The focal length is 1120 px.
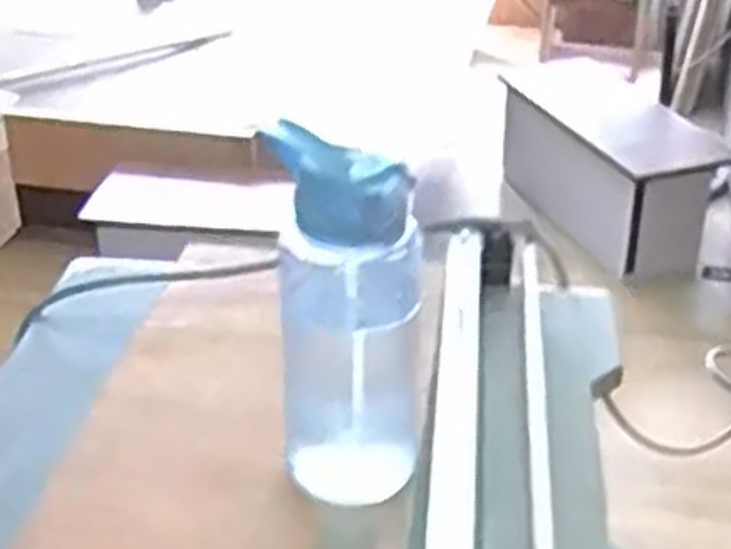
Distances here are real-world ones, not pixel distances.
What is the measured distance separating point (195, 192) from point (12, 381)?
134.4cm

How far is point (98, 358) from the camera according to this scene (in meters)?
1.100

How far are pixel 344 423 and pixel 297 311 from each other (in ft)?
0.322

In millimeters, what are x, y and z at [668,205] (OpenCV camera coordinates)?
(685, -156, 2571)

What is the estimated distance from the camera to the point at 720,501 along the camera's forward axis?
203.1 centimetres

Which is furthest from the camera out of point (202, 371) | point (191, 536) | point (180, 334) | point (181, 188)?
point (181, 188)

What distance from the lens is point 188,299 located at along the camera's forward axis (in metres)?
1.151

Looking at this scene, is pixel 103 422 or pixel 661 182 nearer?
pixel 103 422

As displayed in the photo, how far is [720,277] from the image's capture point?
2622mm

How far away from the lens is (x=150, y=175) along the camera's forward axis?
8.078 ft

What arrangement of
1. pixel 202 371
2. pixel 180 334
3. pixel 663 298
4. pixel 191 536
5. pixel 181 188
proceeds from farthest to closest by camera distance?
pixel 663 298 > pixel 181 188 > pixel 180 334 > pixel 202 371 > pixel 191 536

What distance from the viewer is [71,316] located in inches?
44.31

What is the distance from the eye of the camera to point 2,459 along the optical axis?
0.991 metres

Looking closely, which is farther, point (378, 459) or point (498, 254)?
point (498, 254)

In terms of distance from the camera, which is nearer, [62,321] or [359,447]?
[359,447]

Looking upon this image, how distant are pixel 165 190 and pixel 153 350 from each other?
4.559ft

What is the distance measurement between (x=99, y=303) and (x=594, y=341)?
19.72 inches

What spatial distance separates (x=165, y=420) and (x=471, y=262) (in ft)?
1.172

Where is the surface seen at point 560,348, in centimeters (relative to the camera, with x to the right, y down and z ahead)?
(19.0, 7.2, 110.3)

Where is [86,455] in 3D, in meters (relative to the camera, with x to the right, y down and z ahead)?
(-0.231, 0.150, 0.919)

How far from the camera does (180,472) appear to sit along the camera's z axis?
898mm

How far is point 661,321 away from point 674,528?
782 mm

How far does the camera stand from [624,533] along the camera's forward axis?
2015 millimetres
